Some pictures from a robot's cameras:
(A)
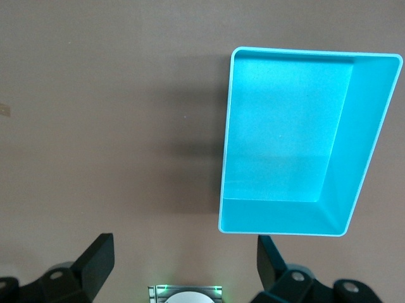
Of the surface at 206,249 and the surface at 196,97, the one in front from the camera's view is the surface at 196,97.
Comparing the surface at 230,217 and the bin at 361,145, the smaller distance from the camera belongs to the bin at 361,145.
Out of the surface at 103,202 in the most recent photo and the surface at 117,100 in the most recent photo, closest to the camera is the surface at 117,100 in the most recent photo.
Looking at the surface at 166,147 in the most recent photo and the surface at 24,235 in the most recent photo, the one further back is the surface at 24,235 in the most recent photo.
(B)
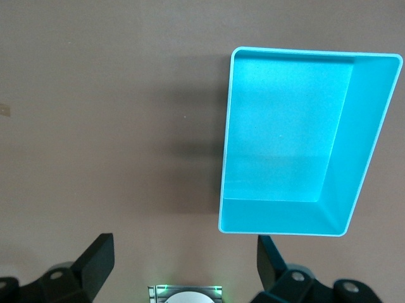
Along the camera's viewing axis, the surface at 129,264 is 618 mm out.
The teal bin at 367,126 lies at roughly 398 mm from the camera.
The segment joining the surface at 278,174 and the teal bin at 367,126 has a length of 186 mm.
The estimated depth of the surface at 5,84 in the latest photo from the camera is 448 mm.
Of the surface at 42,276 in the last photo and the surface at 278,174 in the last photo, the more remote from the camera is the surface at 278,174 in the last photo.
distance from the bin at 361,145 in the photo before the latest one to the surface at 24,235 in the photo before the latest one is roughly 748 mm
